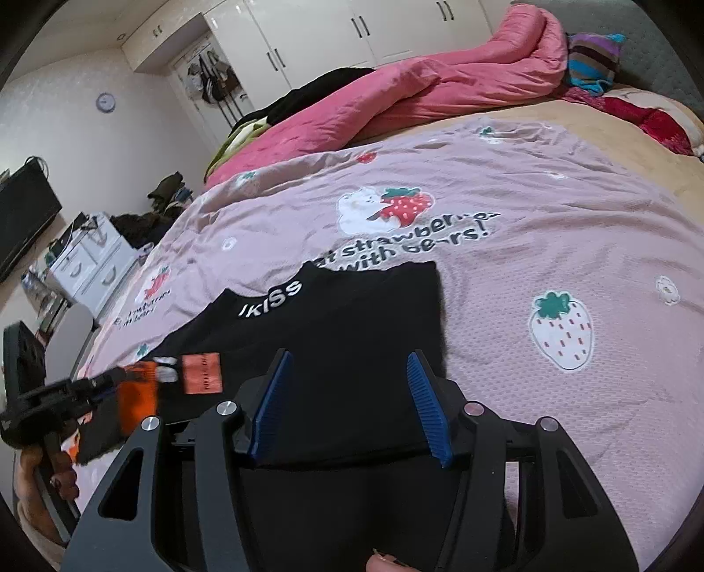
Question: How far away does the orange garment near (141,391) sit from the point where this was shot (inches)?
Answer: ~8.2 in

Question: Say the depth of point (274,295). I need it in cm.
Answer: ~31.3 cm

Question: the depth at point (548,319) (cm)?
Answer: ~17.7 cm

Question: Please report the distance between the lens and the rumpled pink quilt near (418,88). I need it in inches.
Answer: ~25.8 in

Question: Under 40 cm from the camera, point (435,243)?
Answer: yep

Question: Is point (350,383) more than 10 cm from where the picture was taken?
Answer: yep

